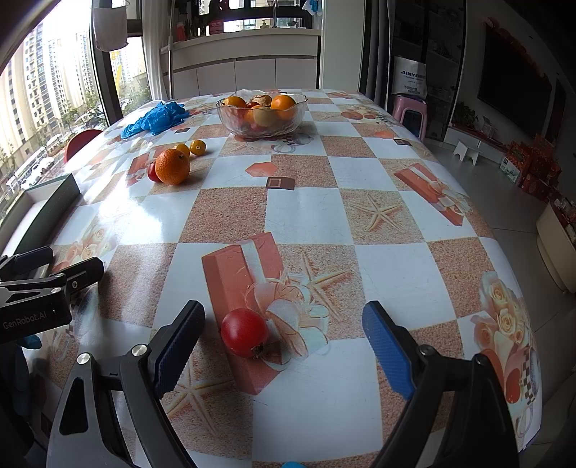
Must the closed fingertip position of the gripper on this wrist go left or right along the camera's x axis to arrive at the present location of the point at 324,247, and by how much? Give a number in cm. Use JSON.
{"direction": "right", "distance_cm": 2.7}

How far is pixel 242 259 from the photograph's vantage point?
0.14m

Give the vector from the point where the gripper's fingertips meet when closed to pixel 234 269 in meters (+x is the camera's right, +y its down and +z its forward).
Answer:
(-0.031, -0.022, 0.007)

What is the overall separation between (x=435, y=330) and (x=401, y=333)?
5.2cm

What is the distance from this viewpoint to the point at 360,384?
0.294ft

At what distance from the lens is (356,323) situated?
112 mm

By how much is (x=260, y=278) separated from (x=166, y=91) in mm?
1800

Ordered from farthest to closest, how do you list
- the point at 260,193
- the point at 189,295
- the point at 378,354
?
1. the point at 260,193
2. the point at 189,295
3. the point at 378,354

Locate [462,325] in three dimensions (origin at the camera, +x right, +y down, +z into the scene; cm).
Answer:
(11.5, 5.1, 10.0)

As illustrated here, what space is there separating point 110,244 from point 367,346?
0.680 feet

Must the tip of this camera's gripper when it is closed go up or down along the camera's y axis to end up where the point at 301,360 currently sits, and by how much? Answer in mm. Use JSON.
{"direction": "down", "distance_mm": 21}

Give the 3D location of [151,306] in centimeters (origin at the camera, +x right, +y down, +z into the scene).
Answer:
(-8.1, 3.7, 11.6)

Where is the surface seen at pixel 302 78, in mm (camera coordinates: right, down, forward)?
(137, -1159, 1211)

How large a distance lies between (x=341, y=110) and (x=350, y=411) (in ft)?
1.47

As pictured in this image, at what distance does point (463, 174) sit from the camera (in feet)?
4.43

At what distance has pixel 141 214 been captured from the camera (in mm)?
172

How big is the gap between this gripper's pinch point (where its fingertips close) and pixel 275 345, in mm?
28

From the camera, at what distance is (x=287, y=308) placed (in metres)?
0.12

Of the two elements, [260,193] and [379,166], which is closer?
[260,193]

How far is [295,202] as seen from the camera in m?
0.18

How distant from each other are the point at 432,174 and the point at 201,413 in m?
0.30

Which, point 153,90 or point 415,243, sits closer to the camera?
point 415,243

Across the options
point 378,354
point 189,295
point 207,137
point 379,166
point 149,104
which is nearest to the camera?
point 378,354

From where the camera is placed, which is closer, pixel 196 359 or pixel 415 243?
pixel 196 359

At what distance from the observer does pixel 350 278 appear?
13.1 centimetres

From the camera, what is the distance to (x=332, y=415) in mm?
80

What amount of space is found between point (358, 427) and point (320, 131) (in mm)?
327
